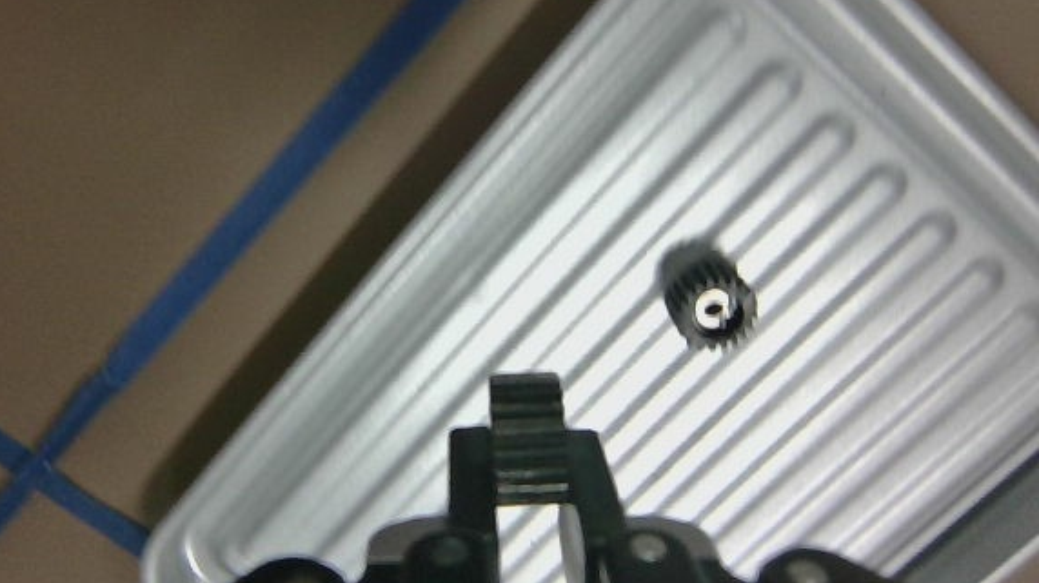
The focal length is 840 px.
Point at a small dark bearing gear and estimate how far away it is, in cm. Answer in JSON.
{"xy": [709, 304], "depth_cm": 24.0}
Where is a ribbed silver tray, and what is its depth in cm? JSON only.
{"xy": [754, 97], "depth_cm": 22.4}
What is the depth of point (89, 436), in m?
0.257
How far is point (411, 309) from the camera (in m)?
0.243
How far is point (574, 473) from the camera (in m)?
0.139
